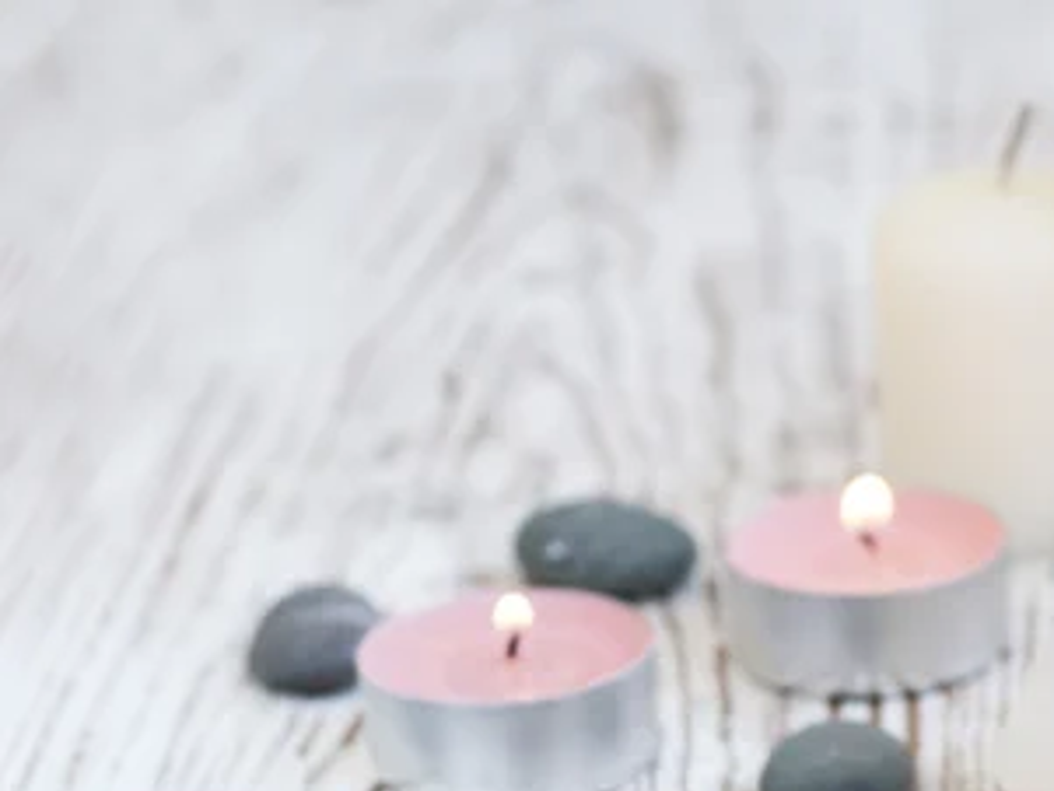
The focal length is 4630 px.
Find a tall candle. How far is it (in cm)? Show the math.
Location: (1010, 348)
Endpoints: (985, 173), (1034, 547)
Size in the image = √((1034 − 985)² + (547 − 173)²) = 377 px
Actual size ≈ 5.8 cm
Depth = focal length × actual size ÷ size in the image = 4630 × 5.8 ÷ 377 = 71.2 cm
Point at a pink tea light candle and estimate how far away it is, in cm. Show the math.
Location: (509, 701)
Endpoints: (365, 712), (653, 687)
Size in the image = √((653 − 365)² + (712 − 687)²) = 289 px
Actual size ≈ 4.0 cm
Depth = focal length × actual size ÷ size in the image = 4630 × 4.0 ÷ 289 = 64.1 cm
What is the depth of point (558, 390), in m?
0.79
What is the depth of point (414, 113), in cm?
92.9
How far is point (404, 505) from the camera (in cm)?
74.3
